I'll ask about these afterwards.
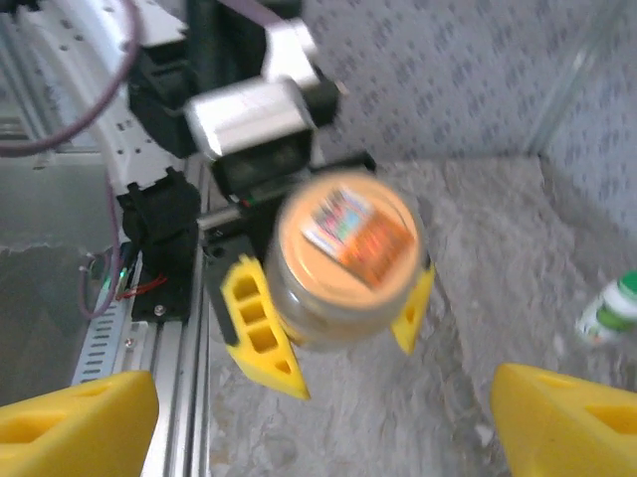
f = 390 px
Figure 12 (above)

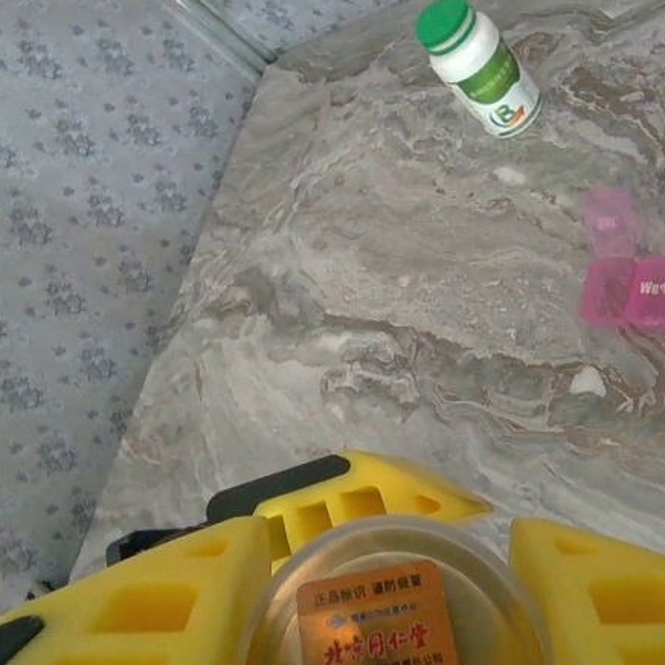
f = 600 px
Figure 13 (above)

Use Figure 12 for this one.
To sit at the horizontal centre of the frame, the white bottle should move left.
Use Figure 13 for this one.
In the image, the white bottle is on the right.
